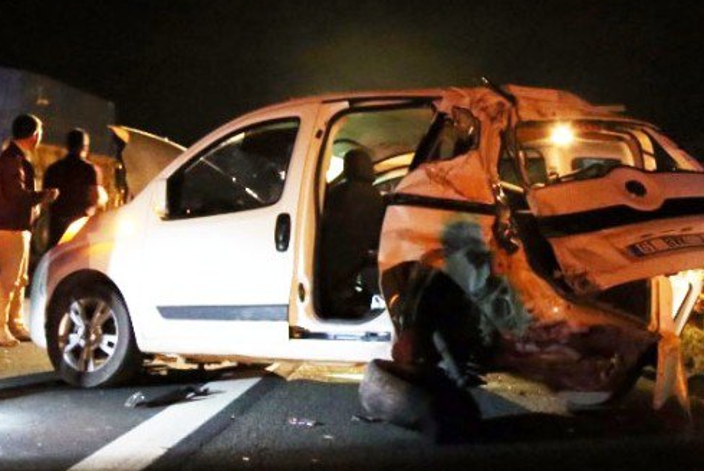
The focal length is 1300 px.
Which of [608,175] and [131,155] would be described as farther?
[131,155]

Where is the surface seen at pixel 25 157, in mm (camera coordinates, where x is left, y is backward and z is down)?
(2685, -10767, -646)

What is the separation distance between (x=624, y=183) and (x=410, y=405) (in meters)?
1.64

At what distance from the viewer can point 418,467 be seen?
19.6 ft

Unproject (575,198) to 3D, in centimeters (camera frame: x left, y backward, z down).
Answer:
(-103, -598, -17)

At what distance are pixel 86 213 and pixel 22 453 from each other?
4904 mm

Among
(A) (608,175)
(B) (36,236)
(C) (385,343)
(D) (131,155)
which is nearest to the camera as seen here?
(A) (608,175)

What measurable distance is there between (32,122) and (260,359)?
372cm

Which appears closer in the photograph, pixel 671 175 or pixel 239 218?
pixel 671 175

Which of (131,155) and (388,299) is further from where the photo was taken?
(131,155)

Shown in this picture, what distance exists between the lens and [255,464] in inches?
234

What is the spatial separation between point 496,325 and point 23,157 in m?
5.28

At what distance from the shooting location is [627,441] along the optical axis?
657 cm

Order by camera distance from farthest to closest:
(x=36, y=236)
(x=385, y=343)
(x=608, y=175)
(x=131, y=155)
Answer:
(x=36, y=236) → (x=131, y=155) → (x=385, y=343) → (x=608, y=175)

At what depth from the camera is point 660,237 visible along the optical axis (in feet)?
19.3

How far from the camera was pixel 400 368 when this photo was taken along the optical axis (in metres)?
6.96

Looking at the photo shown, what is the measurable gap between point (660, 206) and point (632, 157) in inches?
54.4

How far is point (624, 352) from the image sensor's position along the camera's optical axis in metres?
6.83

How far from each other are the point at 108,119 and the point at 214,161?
1789 cm

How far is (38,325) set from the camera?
871 centimetres

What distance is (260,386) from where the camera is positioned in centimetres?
851

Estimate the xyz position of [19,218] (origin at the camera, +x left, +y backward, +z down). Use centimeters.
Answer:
(272, -1074, -14)

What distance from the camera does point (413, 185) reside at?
6.51 meters
